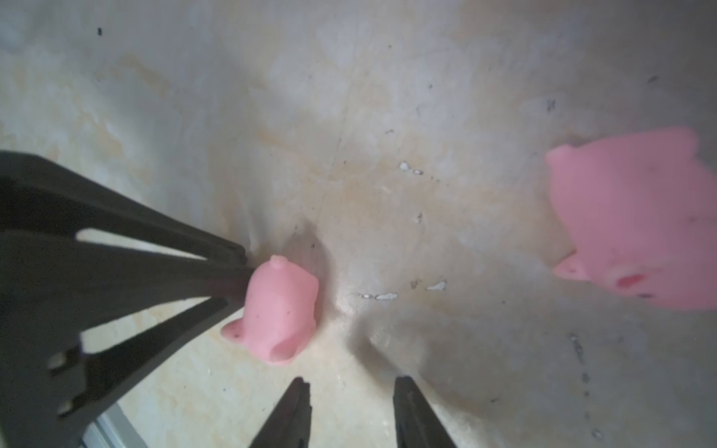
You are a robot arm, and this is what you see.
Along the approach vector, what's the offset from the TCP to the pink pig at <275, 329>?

1.2 centimetres

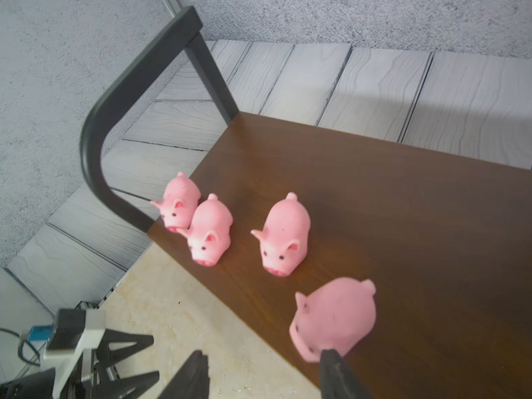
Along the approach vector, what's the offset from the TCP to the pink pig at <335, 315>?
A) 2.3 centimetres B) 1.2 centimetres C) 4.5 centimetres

A)

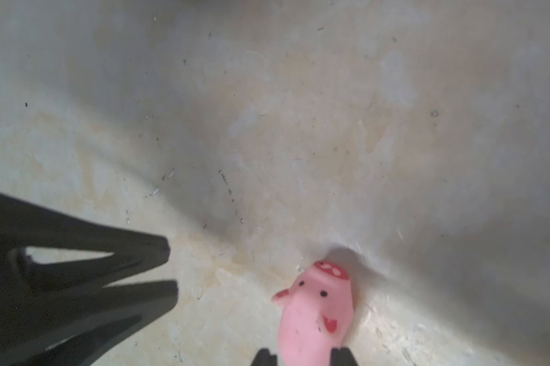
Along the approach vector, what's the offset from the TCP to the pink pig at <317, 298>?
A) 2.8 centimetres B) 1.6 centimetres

A)

